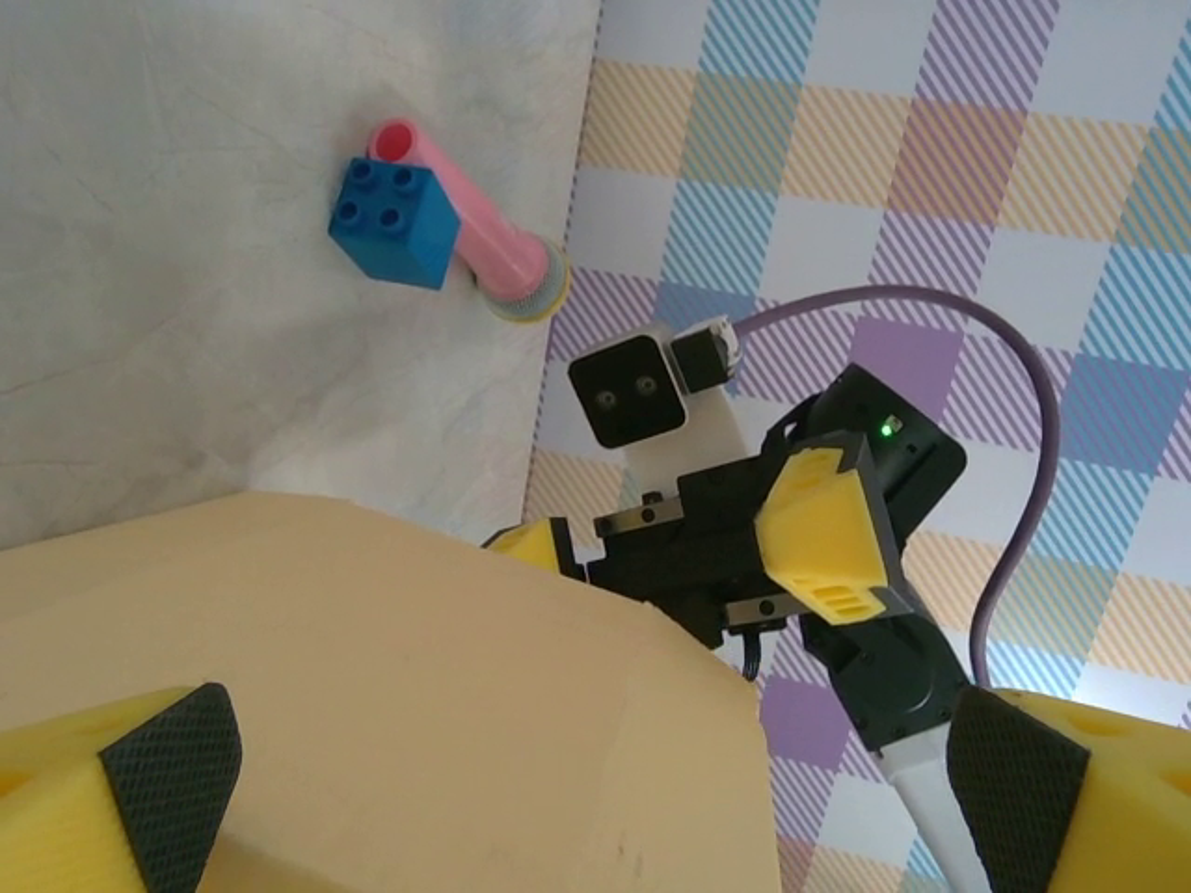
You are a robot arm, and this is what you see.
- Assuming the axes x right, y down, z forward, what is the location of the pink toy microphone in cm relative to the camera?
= -3.2, -9.1, 38.1
